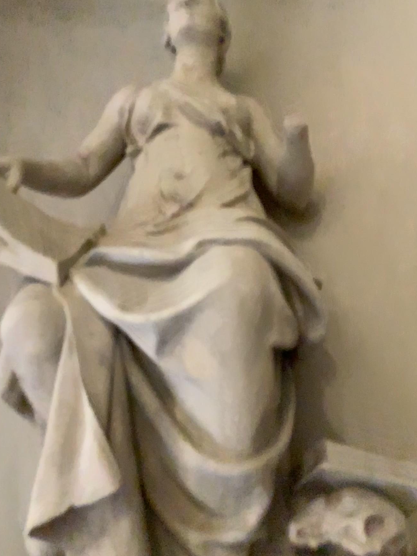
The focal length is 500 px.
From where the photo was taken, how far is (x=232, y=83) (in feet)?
10.6

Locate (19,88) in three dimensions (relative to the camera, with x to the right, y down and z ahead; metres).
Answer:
(-1.17, -1.17, 3.11)

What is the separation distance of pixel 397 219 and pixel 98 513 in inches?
73.1

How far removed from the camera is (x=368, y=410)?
2.27 metres

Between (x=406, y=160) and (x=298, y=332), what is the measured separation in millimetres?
1350

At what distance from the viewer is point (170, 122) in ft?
7.66

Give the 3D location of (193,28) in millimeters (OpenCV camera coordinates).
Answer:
(-76, -1313, 2631)

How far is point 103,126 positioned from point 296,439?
68.5 inches

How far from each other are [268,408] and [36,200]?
190cm

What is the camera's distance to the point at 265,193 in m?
2.72

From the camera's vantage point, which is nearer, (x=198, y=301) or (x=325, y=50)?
(x=198, y=301)

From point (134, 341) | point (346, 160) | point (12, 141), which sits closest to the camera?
point (134, 341)

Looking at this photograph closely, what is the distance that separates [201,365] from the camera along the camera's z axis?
4.53ft

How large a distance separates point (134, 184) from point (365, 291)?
1221 millimetres

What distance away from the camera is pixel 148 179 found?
2253 mm

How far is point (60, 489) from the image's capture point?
1.35 metres

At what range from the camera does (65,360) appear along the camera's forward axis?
148cm

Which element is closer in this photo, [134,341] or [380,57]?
[134,341]

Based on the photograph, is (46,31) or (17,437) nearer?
(17,437)

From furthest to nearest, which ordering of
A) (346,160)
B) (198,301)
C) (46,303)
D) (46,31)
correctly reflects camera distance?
(46,31) > (346,160) > (46,303) > (198,301)

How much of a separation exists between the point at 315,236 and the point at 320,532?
1542 millimetres

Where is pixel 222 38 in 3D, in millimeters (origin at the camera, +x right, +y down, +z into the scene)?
(80, -1356, 2826)

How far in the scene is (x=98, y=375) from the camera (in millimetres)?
1458
